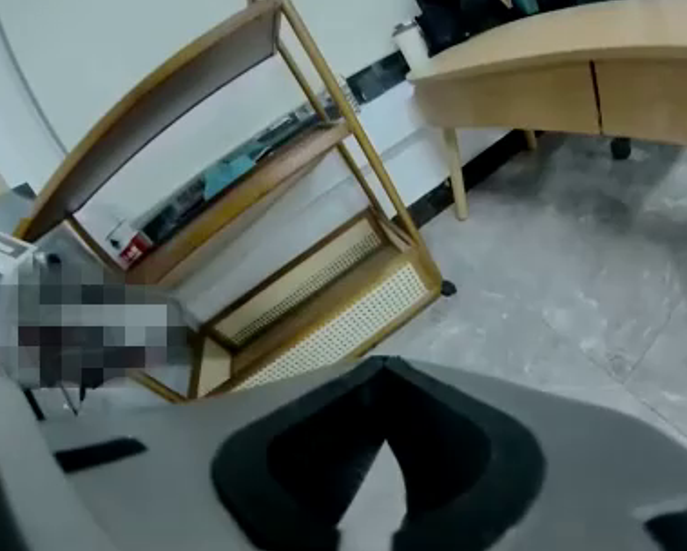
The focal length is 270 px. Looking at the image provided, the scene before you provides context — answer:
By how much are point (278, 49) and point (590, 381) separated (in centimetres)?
92.8

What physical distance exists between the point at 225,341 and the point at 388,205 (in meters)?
0.671

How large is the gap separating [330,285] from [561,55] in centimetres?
79.2

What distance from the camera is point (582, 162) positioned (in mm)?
616

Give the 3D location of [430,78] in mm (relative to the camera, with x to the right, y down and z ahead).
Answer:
(164, -384, 426)

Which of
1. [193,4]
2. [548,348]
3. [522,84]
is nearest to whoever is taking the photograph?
[522,84]

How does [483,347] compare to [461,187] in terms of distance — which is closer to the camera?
[483,347]

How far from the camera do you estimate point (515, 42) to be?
0.310 meters

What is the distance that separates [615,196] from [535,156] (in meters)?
0.356

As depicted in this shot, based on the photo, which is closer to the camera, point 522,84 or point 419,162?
point 522,84

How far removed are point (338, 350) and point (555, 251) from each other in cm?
56.7

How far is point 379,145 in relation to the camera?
682 millimetres

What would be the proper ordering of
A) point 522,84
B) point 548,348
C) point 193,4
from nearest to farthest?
point 522,84 → point 548,348 → point 193,4

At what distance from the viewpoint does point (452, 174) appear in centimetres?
68.7

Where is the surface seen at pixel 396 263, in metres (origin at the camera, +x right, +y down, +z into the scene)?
(0.106, -0.023, 0.543)

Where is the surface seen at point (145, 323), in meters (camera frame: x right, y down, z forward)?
(-0.159, 0.043, 0.203)

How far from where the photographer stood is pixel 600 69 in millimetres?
185

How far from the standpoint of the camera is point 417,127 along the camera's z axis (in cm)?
67.5

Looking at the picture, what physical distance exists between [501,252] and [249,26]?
0.721 meters

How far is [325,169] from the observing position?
68.1 cm

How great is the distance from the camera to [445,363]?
1.806ft

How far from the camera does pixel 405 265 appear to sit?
0.551 meters

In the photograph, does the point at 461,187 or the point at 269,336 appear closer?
the point at 461,187
